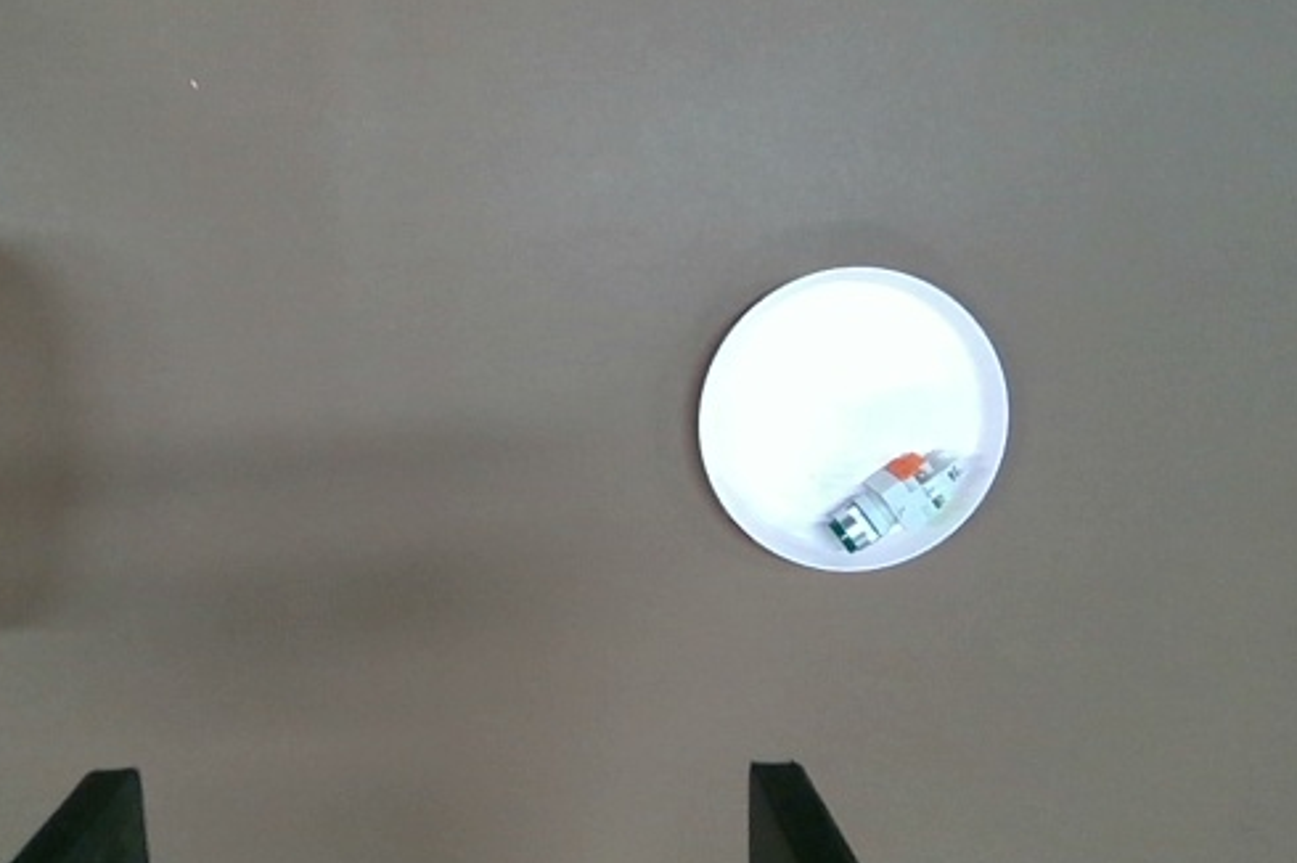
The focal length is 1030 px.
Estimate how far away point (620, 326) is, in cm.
63.0
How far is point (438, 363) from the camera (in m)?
0.64
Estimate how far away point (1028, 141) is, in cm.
60.6
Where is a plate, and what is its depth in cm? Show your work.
Location: (858, 366)
Edges: (700, 419), (1007, 419)
Apparent size = 1007 − 700 = 307 px
Actual size ≈ 18.4 cm
Depth = focal length × actual size ÷ apparent size = 1030 × 18.4 ÷ 307 = 61.7 cm
